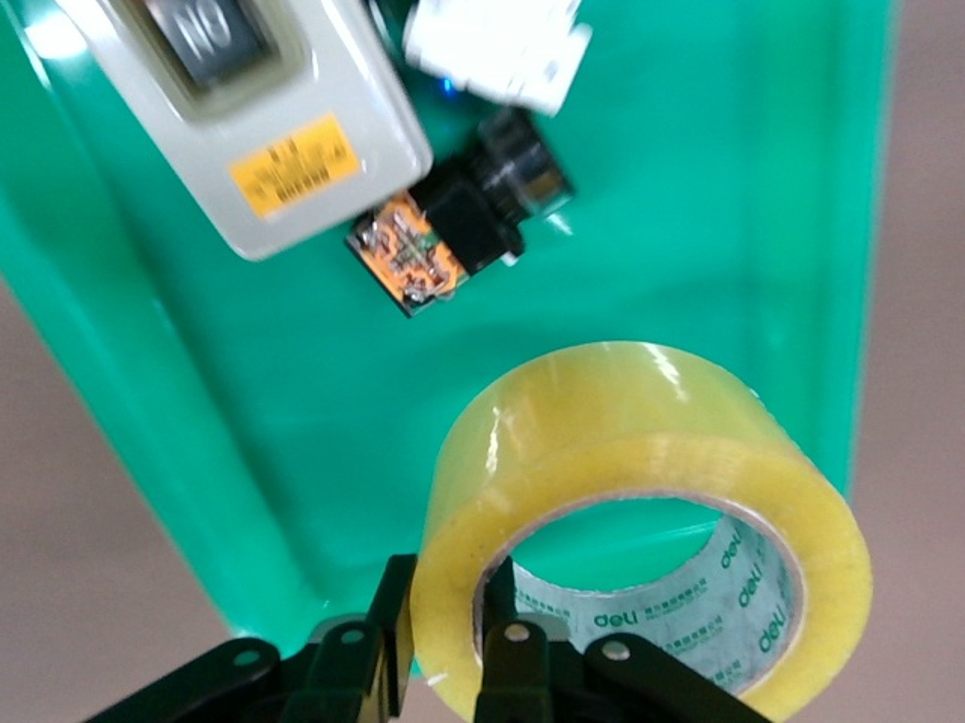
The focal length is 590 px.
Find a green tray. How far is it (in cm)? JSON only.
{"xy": [276, 410], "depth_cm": 22.9}
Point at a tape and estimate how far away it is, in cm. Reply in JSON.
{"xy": [588, 425], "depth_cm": 12.1}
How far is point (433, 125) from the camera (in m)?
0.185
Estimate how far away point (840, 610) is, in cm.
13.2
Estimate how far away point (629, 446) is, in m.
0.115
